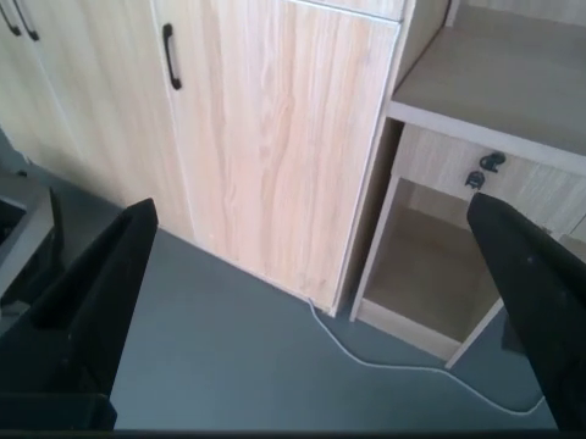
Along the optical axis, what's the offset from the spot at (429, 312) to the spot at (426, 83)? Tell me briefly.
About -35.6 cm.

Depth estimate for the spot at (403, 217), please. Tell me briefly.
Approximately 120.1 cm.

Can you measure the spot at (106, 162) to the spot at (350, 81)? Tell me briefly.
The distance is about 75.7 cm.

